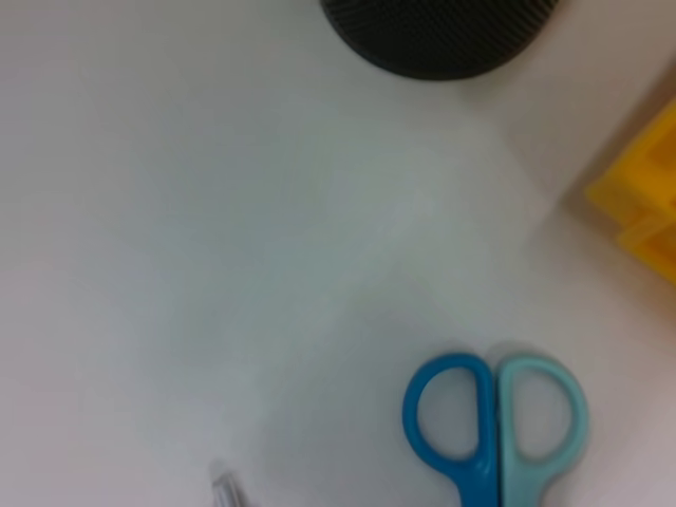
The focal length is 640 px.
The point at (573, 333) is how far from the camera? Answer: Roughly 188 millimeters.
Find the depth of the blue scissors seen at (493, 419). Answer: Roughly 181 millimeters from the viewpoint.
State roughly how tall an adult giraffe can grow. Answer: An adult giraffe can grow to about 5.5 metres tall.
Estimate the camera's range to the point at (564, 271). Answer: The point at (564, 271) sits about 191 millimeters away.
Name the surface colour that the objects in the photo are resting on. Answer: White or pale grey
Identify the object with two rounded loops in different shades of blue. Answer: A pair of scissors
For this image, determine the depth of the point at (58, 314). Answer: It's roughly 194 millimeters from the lens.
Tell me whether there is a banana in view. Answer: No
